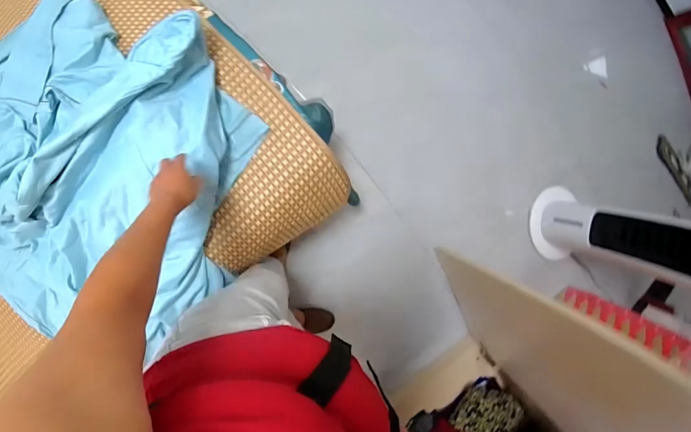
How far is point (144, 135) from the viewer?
676 millimetres

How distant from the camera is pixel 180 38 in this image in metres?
0.670

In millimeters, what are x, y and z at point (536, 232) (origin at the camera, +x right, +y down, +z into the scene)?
(723, 41, 1360)

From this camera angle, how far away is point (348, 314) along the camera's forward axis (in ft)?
4.456

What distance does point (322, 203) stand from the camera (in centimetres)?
90.7

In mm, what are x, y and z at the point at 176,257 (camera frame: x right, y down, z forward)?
(-343, 81, 754)

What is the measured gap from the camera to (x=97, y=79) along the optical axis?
726 millimetres

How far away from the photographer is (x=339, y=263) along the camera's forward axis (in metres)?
1.364

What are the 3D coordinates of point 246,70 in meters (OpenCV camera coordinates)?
(-0.201, -0.322, 0.811)

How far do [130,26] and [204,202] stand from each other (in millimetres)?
490

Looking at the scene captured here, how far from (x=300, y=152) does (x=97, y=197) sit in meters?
0.438

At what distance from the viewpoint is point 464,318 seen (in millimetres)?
1358

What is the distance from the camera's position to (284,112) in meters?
0.821

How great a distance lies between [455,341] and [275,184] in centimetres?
94.1

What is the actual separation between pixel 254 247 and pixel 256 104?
1.043ft

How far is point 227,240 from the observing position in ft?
2.751
